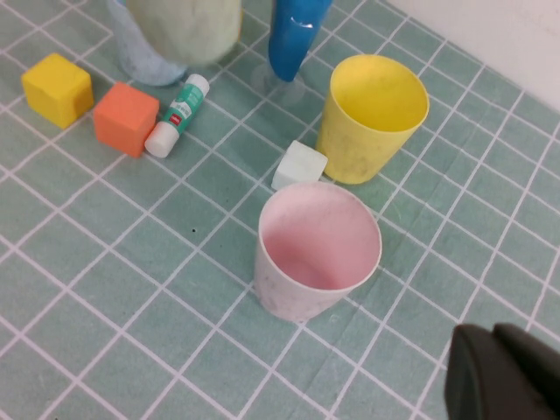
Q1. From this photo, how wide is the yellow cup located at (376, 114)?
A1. ~73 mm

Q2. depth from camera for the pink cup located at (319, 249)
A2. ~398 mm

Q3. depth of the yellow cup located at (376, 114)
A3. ~459 mm

